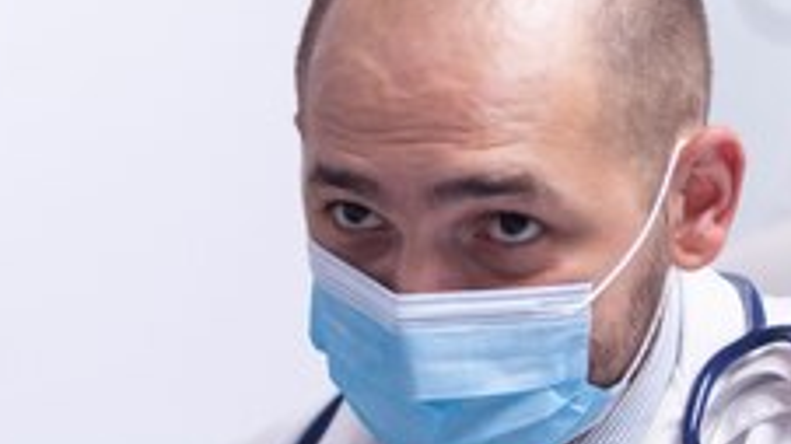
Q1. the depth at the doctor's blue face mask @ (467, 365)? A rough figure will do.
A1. 5 feet

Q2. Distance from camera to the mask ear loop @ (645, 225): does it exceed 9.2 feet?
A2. no

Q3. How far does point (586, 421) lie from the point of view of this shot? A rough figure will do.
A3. 6 feet

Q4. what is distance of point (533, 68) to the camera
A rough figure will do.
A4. 5 feet

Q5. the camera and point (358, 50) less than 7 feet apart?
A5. yes

